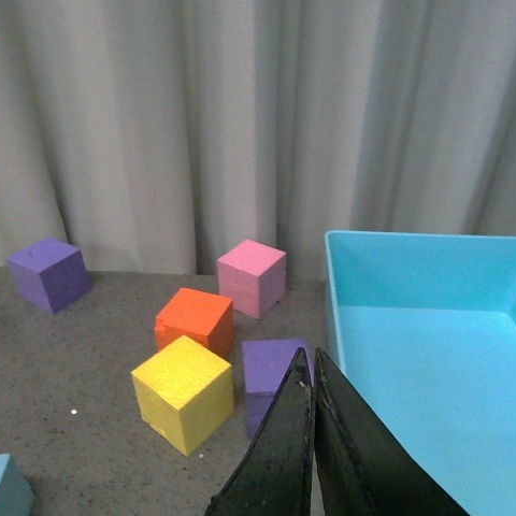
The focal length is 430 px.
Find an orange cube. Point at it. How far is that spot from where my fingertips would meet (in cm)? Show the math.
Where the fingertips would meet: at (297, 359), depth ≈ 10.0 cm
Orange cube: at (197, 314), depth ≈ 41.6 cm
Forward = object depth − fingertip depth = 41.6 − 10.0 = 31.6 cm
Right of the fingertips ≈ -7.3 cm
Down from the fingertips ≈ 2.7 cm
Straight-line distance = √(forward² + right² + down²) = √(31.6² + (-7.3)² + 2.7²) = 32.5 cm
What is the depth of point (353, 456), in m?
0.07
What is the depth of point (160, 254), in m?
0.59
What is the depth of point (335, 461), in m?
0.07
